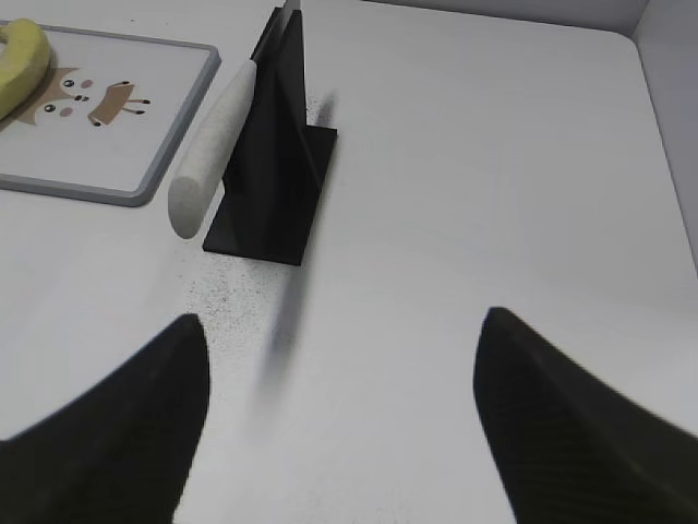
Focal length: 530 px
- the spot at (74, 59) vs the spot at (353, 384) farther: The spot at (74, 59).
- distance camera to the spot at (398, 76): 56.5 cm.
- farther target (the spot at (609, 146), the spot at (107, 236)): The spot at (609, 146).
